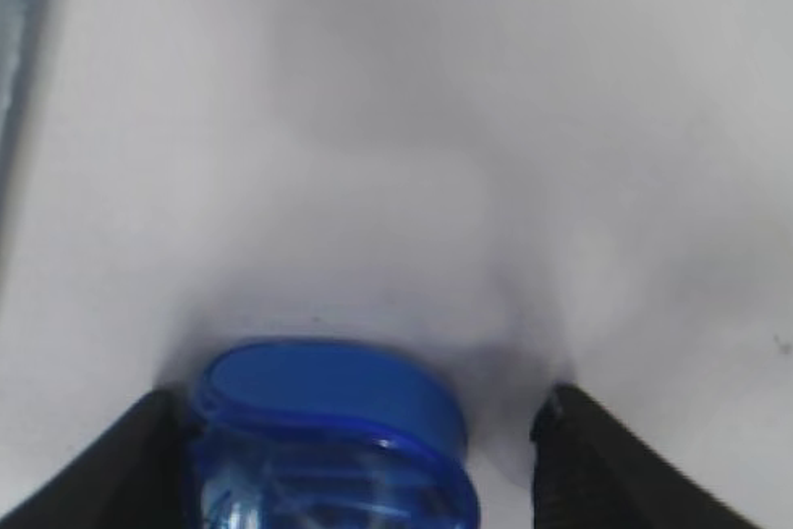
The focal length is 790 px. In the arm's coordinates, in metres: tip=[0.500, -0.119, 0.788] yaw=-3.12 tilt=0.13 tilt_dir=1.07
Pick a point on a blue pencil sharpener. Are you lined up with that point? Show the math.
Blue pencil sharpener: at (329, 479)
Going straight down, the gripper lands at: (355, 412)
Error right in the image ≈ -0.003 m
Error up in the image ≈ 0.008 m (measured parallel to the ground, though from here the point appears below the landing spot)
Image right, in the arm's axes = (cos(yaw), sin(yaw)) = (cos(-3.12), sin(-3.12)) = (-1.000, -0.022)
Image up, in the arm's axes = (-sin(yaw), cos(yaw)) = (0.022, -1.000)
Move = error right × image right + error up × image up = -0.003 × (-1.000, -0.022) + 0.008 × (0.022, -1.000) = (0.003, -0.008) m
Target = tip + move = (0.500, -0.119) + (0.003, -0.008) = (0.503, -0.127) m
Distance to move = √(0.003² + (-0.008)²) = 0.009 m
Lined up (within 0.02 m)? 0.009 < 0.02, so yes
